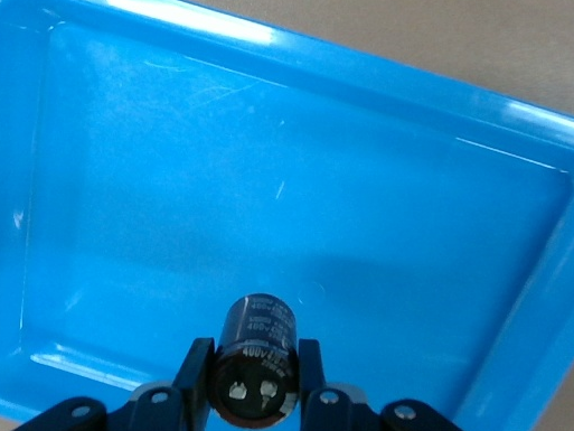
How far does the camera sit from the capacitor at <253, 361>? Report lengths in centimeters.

13.3 cm

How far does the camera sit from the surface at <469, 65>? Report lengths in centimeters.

21.4 cm

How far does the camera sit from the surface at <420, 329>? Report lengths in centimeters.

26.1 cm

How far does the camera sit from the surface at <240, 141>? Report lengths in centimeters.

23.2 cm

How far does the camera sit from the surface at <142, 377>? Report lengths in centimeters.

28.5 cm

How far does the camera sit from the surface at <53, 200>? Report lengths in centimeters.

25.0 cm

